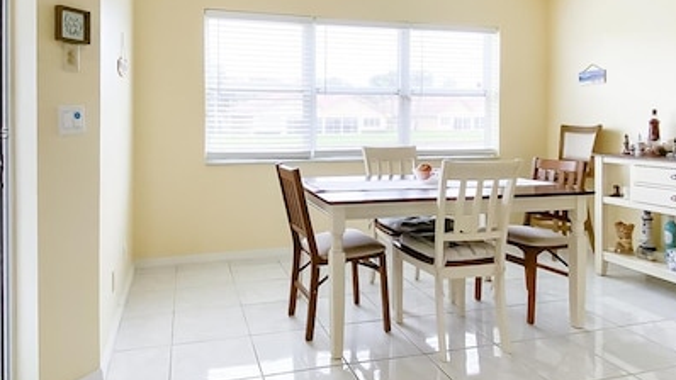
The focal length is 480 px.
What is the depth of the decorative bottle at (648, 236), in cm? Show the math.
Edges: (647, 210), (647, 257)
Physical size ≈ 34.2 cm
Size in pixels = 257 - 210 = 47 px
Depth = focal length · physical size / size in pixels = 480 · 34.2 / 47 = 349.3 cm
